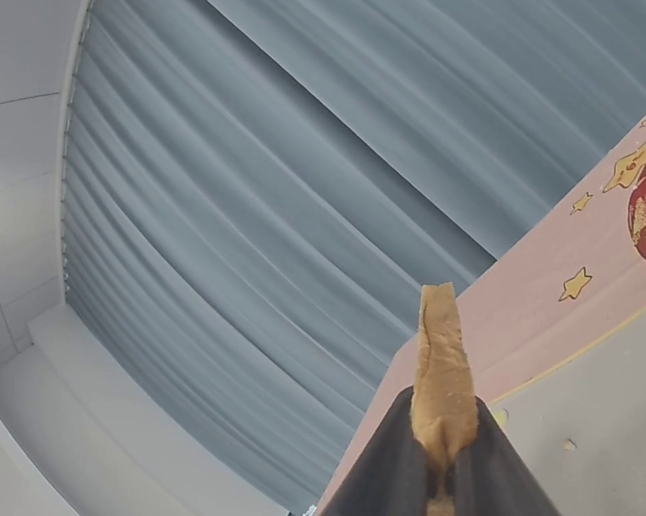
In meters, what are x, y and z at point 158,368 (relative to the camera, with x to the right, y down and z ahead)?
(-1.237, 0.813, 2.668)

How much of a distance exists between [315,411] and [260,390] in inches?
13.85

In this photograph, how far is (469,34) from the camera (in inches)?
30.07

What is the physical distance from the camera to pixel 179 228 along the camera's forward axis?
1.751m

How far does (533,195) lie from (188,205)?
1.425 meters

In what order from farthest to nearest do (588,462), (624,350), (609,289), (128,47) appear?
(128,47) → (609,289) → (624,350) → (588,462)

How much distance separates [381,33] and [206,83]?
71.8cm

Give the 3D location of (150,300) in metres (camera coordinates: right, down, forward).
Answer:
(-1.066, 0.269, 2.235)

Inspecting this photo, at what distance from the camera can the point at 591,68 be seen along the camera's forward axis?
0.641 m

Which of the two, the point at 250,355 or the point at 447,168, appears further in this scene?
the point at 250,355

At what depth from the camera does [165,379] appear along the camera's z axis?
8.906 ft

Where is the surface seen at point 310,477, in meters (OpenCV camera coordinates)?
(-0.160, 1.491, 2.341)

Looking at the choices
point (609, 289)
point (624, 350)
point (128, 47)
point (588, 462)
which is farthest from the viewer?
point (128, 47)

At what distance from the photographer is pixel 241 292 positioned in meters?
1.716

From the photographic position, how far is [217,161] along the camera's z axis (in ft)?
4.664

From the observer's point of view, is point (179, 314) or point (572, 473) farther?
point (179, 314)

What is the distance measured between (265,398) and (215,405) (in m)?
0.617

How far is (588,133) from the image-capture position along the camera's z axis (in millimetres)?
711

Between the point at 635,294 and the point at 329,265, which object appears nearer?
the point at 635,294

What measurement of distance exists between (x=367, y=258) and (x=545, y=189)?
641 millimetres

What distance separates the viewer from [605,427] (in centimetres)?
13.4

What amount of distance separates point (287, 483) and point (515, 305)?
9.310 ft

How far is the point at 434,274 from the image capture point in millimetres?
1129
